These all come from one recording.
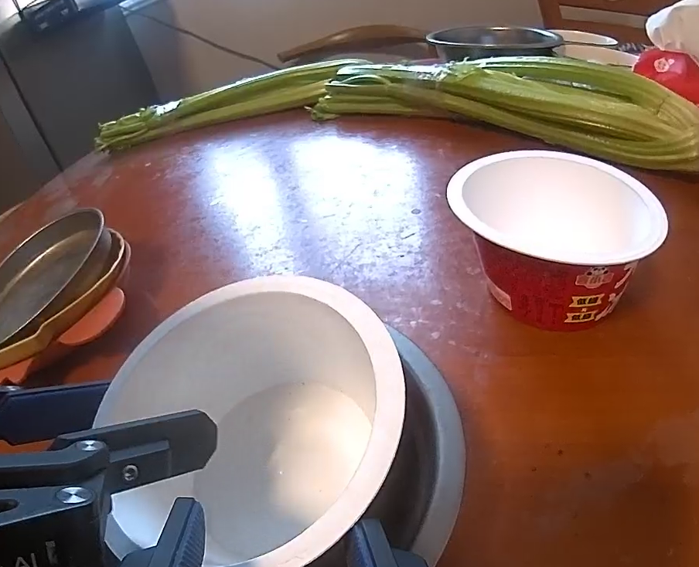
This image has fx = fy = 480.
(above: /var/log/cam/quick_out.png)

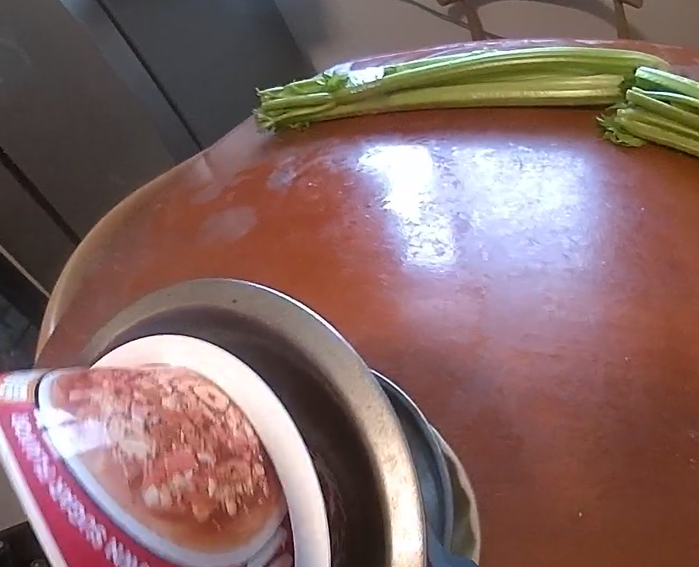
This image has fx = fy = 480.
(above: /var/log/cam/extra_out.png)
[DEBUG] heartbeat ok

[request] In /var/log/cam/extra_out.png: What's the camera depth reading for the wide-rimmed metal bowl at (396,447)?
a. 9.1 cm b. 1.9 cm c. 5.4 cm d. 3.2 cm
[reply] a
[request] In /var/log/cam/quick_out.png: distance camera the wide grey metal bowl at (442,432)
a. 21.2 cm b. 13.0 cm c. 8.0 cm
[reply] b
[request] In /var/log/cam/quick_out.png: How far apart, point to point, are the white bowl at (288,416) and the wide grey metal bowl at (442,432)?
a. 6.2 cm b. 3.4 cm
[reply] a
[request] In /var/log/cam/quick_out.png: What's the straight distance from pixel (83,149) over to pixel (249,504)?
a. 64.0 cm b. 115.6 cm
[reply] b
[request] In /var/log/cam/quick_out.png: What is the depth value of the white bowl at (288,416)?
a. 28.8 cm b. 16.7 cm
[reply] b
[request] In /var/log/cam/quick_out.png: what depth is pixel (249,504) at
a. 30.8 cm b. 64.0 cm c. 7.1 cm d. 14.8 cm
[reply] d
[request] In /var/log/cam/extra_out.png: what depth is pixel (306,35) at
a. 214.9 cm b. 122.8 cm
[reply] b
